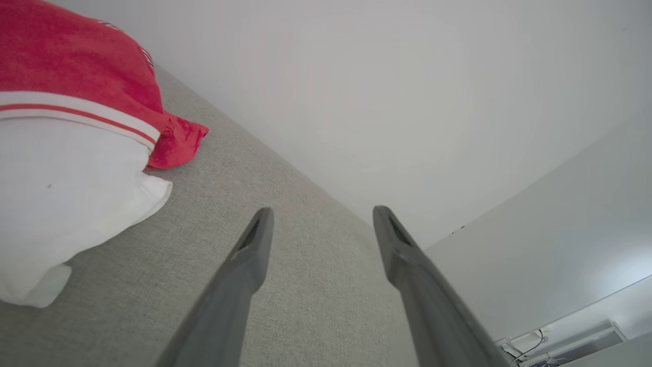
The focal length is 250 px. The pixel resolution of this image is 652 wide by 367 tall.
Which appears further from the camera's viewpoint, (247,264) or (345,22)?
(345,22)

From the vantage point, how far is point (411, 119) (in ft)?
1.961

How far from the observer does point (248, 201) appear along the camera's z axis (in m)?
0.299

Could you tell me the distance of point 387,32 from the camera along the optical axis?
1.629 feet

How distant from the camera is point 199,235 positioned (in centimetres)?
22.5

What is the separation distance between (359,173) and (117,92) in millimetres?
554

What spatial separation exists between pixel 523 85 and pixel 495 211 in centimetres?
40.4

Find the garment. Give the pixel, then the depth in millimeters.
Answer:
(76, 76), 166 millimeters

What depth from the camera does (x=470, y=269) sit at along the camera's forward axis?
94.2 centimetres

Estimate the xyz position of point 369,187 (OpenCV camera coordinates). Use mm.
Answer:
(128, 31, 701)

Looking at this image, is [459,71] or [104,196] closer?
[104,196]

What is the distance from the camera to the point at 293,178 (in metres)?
0.420

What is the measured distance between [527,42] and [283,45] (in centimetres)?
51.4

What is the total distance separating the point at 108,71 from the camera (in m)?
0.184

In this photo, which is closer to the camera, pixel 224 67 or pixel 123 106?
pixel 123 106

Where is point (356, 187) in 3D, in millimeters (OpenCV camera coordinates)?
(91, 33, 699)

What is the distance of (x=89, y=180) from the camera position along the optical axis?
0.162m

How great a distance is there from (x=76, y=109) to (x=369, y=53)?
1.599 ft
